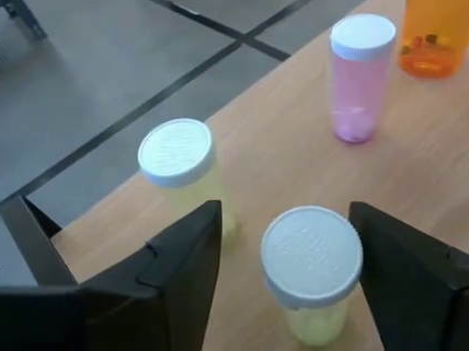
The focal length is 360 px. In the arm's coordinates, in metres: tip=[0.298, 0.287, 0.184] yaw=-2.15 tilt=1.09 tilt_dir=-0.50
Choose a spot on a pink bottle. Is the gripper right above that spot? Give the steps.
Pink bottle: at (359, 75)
Going straight down, the gripper lands at: (303, 282)
Error right in the picture ≈ 0.034 m
Error up in the picture ≈ 0.072 m
Picture right, in the arm's axes = (cos(yaw), sin(yaw)) = (cos(-2.15), sin(-2.15)) = (-0.547, -0.837)
Picture up, in the arm's axes = (-sin(yaw), cos(yaw)) = (0.837, -0.547)
Move = error right · picture right + error up · picture up = 0.034 · (-0.547, -0.837) + 0.072 · (0.837, -0.547) = (0.042, -0.068) m
Goal = tip + move = (0.298, 0.287) + (0.042, -0.068) = (0.340, 0.219) m
Length of the move = √(0.042² + (-0.068)²) = 0.080 m
Lined up (within 0.02 m)? 0.080 ≥ 0.02, so no
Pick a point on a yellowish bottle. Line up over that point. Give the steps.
Yellowish bottle: at (311, 272)
Going straight down, the gripper lands at: (303, 282)
Error right in the picture ≈ 0.004 m
Error up in the picture ≈ -0.025 m, ignoring height (the point only appears above the landing spot because of the viewpoint)
Picture right, in the arm's axes = (cos(yaw), sin(yaw)) = (cos(-2.15), sin(-2.15)) = (-0.547, -0.837)
Picture up, in the arm's axes = (-sin(yaw), cos(yaw)) = (0.837, -0.547)
Move = error right · picture right + error up · picture up = 0.004 · (-0.547, -0.837) + (-0.025) · (0.837, -0.547) = (-0.023, 0.010) m
Goal = tip + move = (0.298, 0.287) + (-0.023, 0.010) = (0.275, 0.297) m
Length of the move = √((-0.023)² + 0.010²) = 0.025 m
Lined up already (within 0.02 m)? 0.025 ≥ 0.02, so no
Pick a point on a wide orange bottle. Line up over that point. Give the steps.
Wide orange bottle: at (445, 9)
Going straight down, the gripper lands at: (303, 282)
Error right in the picture ≈ 0.086 m
Error up in the picture ≈ 0.120 m
Picture right, in the arm's axes = (cos(yaw), sin(yaw)) = (cos(-2.15), sin(-2.15)) = (-0.547, -0.837)
Picture up, in the arm's axes = (-sin(yaw), cos(yaw)) = (0.837, -0.547)
Move = error right · picture right + error up · picture up = 0.086 · (-0.547, -0.837) + 0.120 · (0.837, -0.547) = (0.053, -0.138) m
Goal = tip + move = (0.298, 0.287) + (0.053, -0.138) = (0.351, 0.149) m
Length of the move = √(0.053² + (-0.138)²) = 0.148 m
Lined up already (within 0.02 m)? 0.148 ≥ 0.02, so no
